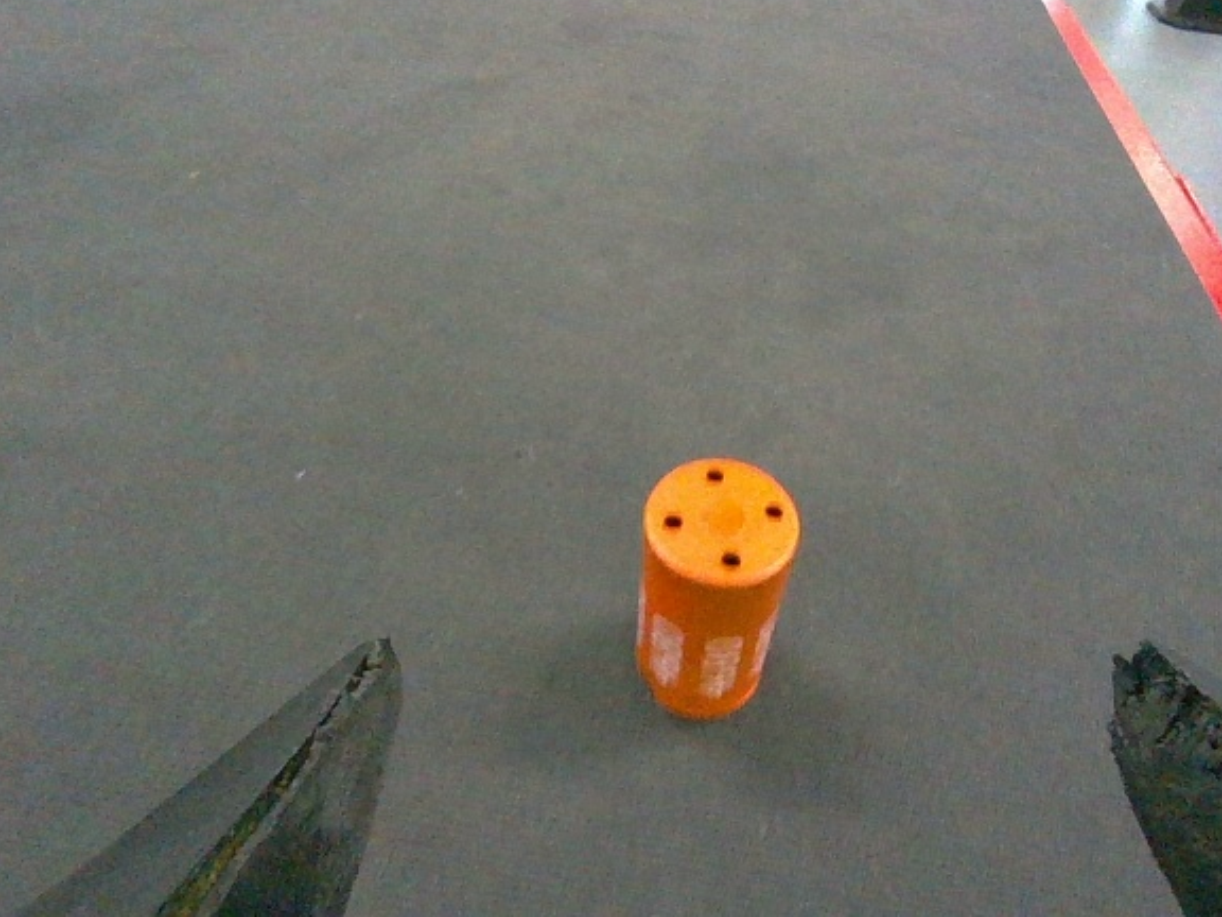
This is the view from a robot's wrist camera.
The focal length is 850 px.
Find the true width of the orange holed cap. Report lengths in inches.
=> 1.4
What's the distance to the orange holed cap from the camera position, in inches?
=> 8.8
